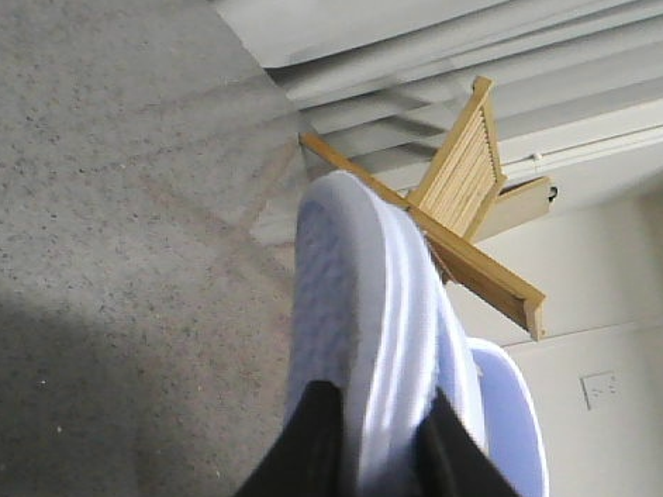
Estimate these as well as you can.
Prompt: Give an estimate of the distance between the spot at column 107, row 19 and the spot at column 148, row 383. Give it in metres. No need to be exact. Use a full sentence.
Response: The actual distance between the spot at column 107, row 19 and the spot at column 148, row 383 is close to 0.27 m.

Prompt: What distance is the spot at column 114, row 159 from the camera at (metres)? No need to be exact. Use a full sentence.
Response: Relative to the camera, the spot at column 114, row 159 sits at a depth of 0.49 m.

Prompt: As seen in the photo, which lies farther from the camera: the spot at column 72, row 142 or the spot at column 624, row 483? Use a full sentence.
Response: Ranking the spot at column 72, row 142 and the spot at column 624, row 483 by depth, the farther comes out as the spot at column 624, row 483.

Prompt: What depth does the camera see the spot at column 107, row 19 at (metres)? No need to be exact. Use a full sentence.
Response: Judging by eye, the spot at column 107, row 19 is 0.53 m from the camera.

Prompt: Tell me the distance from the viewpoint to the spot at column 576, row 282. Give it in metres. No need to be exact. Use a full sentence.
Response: The estimated depth of the spot at column 576, row 282 from the camera is 1.79 m.

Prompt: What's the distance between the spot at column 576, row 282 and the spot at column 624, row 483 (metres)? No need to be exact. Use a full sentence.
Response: The straight-line distance between the spot at column 576, row 282 and the spot at column 624, row 483 is 0.50 m.

